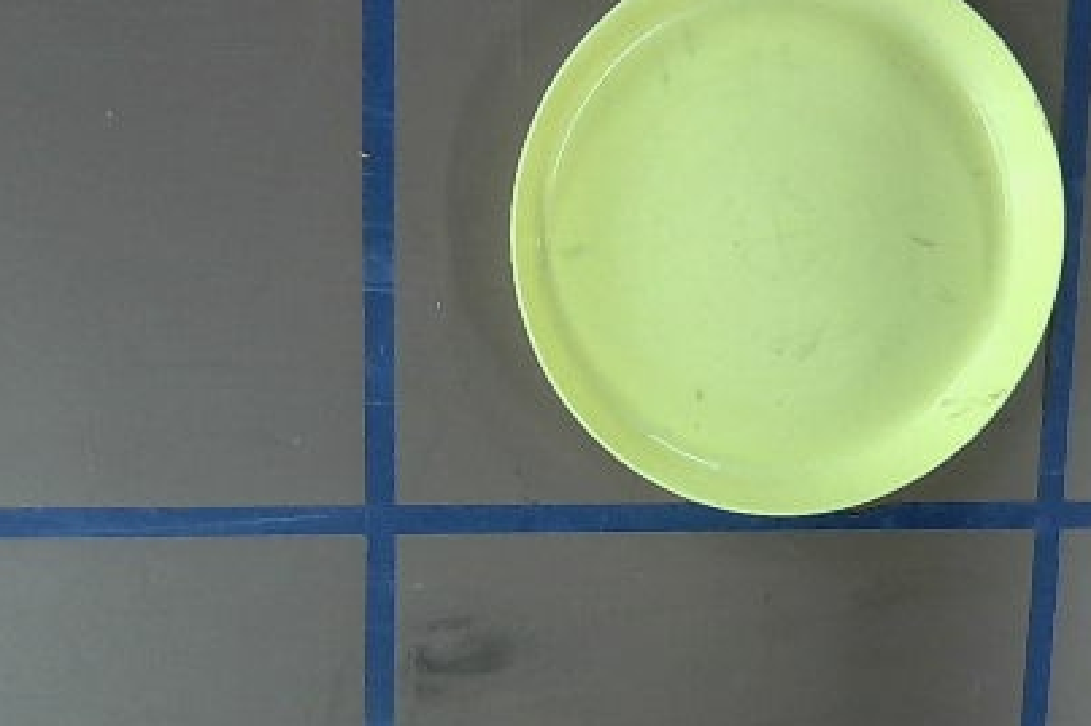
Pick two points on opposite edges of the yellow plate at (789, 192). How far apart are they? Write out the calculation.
Physical size ≈ 18.6 cm
Opposite edges: (511, 228), (1059, 228)
Size in the image = 1059 − 511 = 548 px
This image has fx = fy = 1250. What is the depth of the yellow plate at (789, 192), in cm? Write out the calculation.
Distance from the camera = focal length × physical size ÷ size in the image = 1250 × 18.6 ÷ 548 = 42.4 cm
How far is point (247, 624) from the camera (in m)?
0.420
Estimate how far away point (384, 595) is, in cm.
42.4
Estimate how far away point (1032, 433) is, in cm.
44.6
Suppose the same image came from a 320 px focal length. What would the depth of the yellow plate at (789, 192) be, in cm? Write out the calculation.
Distance from the camera = focal length × physical size ÷ size in the image = 320 × 18.6 ÷ 548 = 10.9 cm
